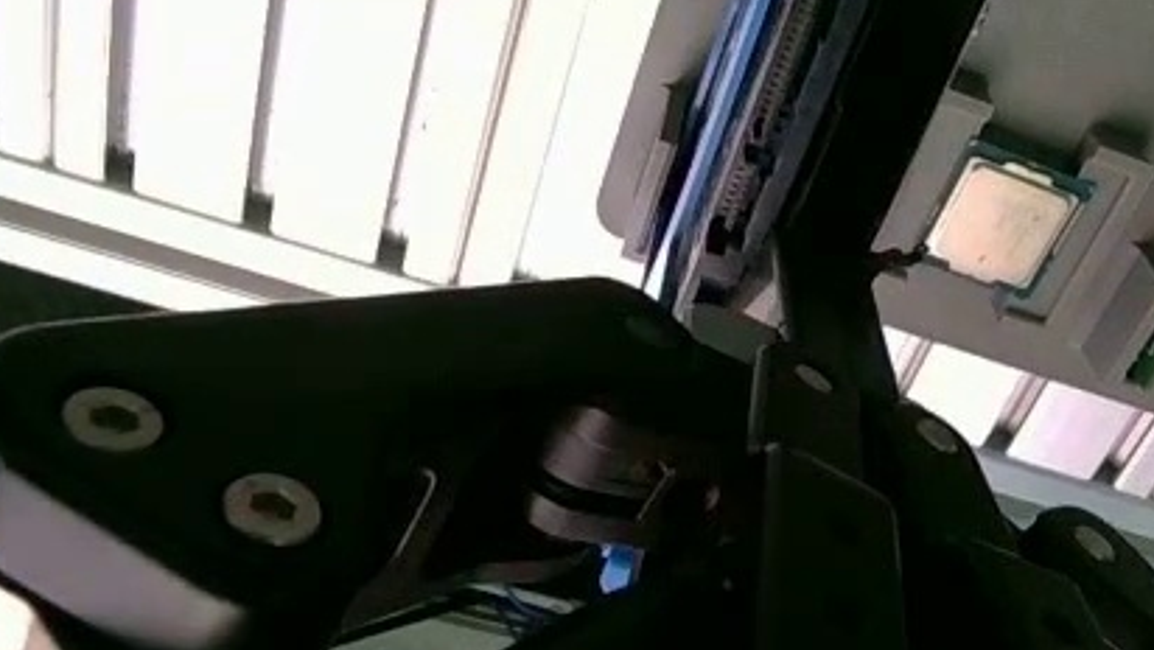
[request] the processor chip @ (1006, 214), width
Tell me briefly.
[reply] Just about 3.2 cm.
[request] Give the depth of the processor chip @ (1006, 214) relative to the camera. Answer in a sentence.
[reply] It's 29.3 cm away.
